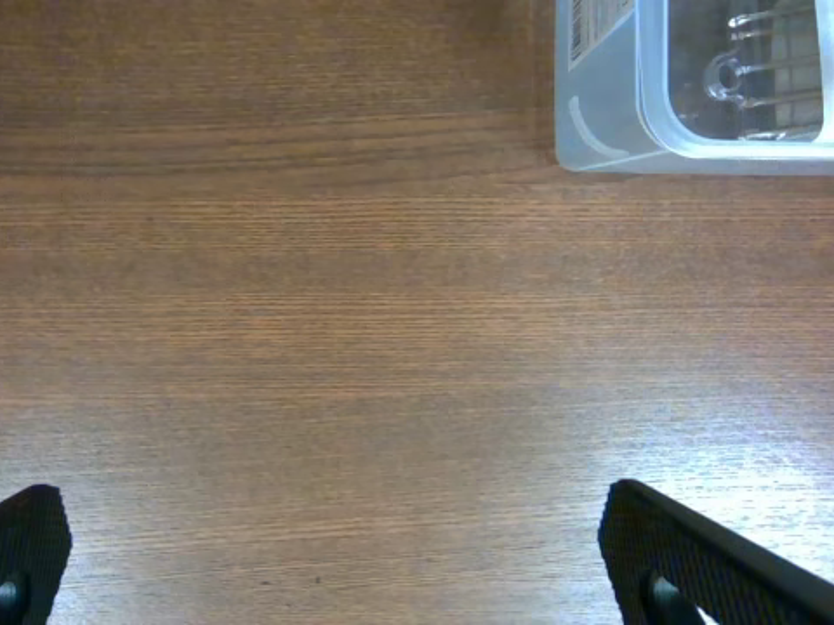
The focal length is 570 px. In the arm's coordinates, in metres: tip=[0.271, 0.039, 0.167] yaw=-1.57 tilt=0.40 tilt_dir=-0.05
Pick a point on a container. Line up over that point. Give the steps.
Container: pixel (713, 85)
Going straight down, the gripper lands at: (329, 363)
Offset right in the picture: about 0.184 m
Offset up in the picture: about 0.137 m
Picture right, in the arm's axes = (cos(yaw), sin(yaw)) = (cos(-1.57), sin(-1.57)) = (0.001, -1.000)
Picture up, in the arm's axes = (-sin(yaw), cos(yaw)) = (1.000, 0.001)
Move = offset right * picture right + offset up * picture up = 0.184 * (0.001, -1.000) + 0.137 * (1.000, 0.001) = (0.137, -0.184) m
Target = tip + move = (0.271, 0.039) + (0.137, -0.184) = (0.408, -0.145) m
Distance to move = sqrt(0.137^2 + (-0.184)^2) = 0.229 m
Lined up to begin with (within 0.02 m)? 0.229 >= 0.02, so no
